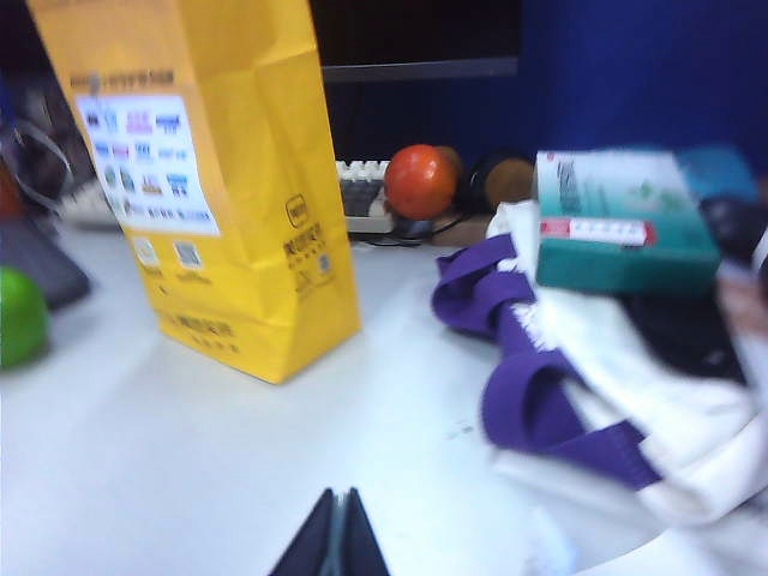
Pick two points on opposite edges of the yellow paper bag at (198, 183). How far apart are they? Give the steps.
Real size ~ 16.1 cm
Opposite edges: (108, 198), (332, 161)
Size in the image = sqrt((332 - 108)**2 + (198 - 161)**2) = 227 px
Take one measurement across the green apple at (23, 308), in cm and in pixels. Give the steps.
Real size ~ 6.8 cm
Opposite edges: (23, 360), (24, 275)
Size in the image = sqrt((24 - 23)**2 + (360 - 275)**2) = 85 px
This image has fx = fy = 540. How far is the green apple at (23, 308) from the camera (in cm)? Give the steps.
Distance from the camera = focal length * real size / size in the image = 540 * 6.8 / 85 = 43.2 cm
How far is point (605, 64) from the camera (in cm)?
62.0
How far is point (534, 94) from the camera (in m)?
0.655
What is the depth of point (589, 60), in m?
0.621
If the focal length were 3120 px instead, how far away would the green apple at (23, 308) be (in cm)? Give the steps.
Distance from the camera = focal length * real size / size in the image = 3120 * 6.8 / 85 = 249.6 cm
